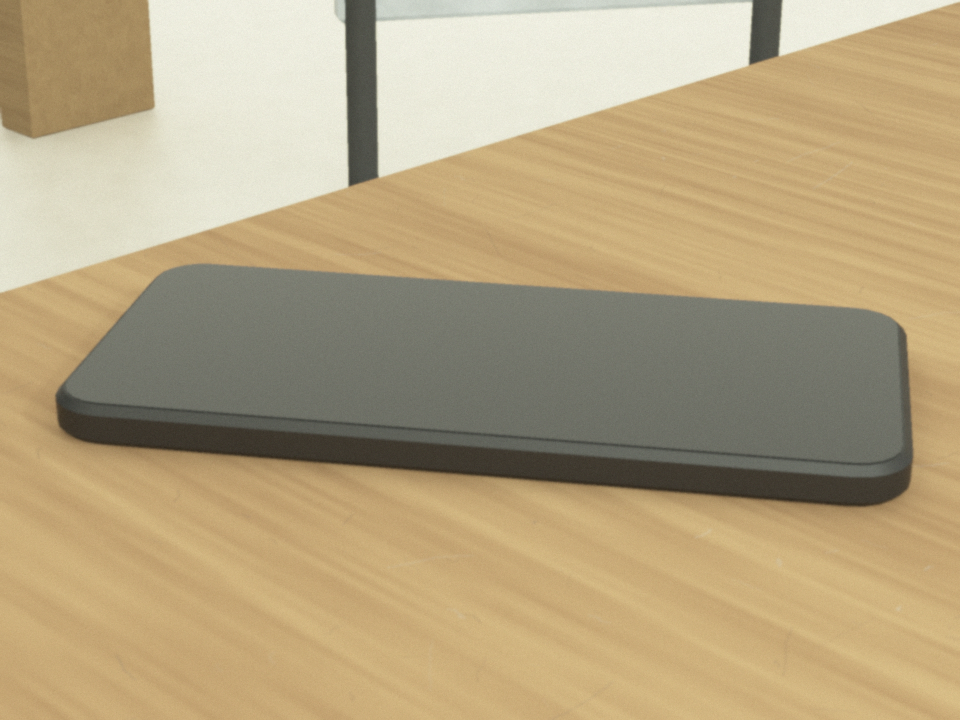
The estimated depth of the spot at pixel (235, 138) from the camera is 351.0 cm.
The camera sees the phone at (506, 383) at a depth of 37.6 cm.
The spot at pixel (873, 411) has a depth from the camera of 36.6 cm.
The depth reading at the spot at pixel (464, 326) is 40.1 cm.
